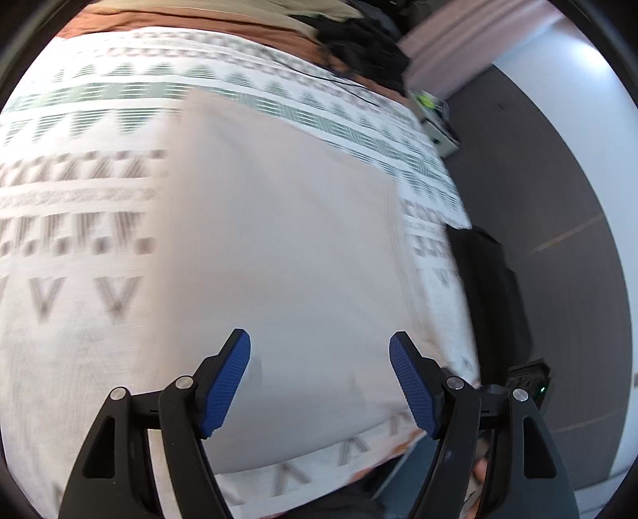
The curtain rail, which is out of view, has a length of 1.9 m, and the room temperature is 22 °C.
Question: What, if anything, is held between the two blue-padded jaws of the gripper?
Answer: Nothing is held between the jaws of the gripper.

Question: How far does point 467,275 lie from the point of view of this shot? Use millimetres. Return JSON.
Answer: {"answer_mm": 456}

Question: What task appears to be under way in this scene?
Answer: Folding or arranging cloth on a bed.

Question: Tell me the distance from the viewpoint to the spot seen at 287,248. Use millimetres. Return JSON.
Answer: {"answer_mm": 271}

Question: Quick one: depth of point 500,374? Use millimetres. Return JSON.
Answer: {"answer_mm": 383}

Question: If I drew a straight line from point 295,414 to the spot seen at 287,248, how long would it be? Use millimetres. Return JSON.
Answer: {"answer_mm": 174}

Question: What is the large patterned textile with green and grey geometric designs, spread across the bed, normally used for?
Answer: It is normally used to cover a bed.

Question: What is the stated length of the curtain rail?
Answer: The stated length of the curtain rail is 1.9 m.

